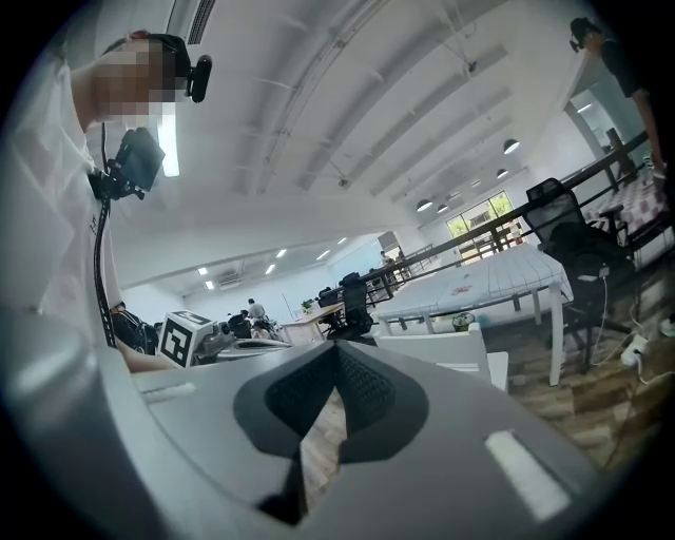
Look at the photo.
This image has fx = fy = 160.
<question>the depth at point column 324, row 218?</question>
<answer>3.88 metres</answer>
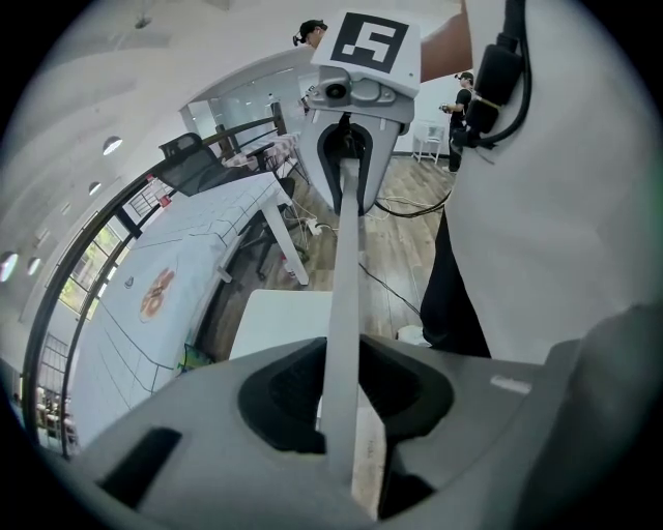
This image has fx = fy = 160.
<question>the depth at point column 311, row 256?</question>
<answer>1.28 metres</answer>
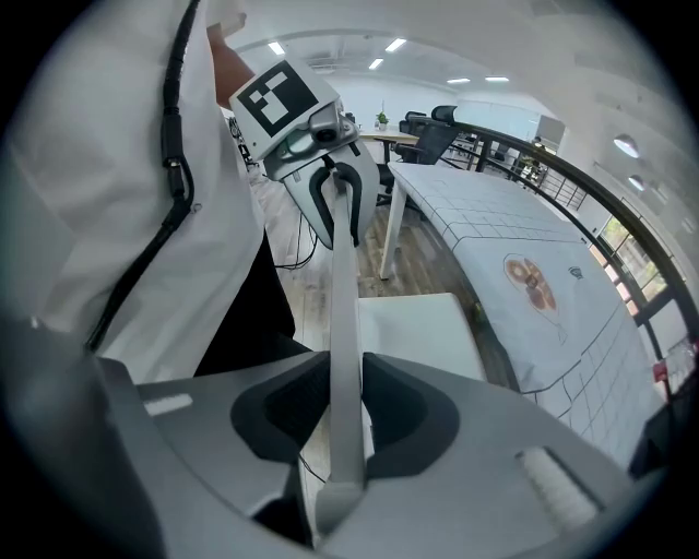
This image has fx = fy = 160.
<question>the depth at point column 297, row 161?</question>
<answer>0.16 metres</answer>
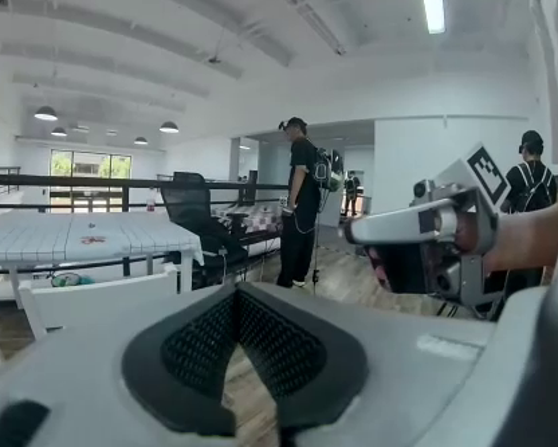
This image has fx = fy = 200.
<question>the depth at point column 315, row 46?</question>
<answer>2.89 metres</answer>
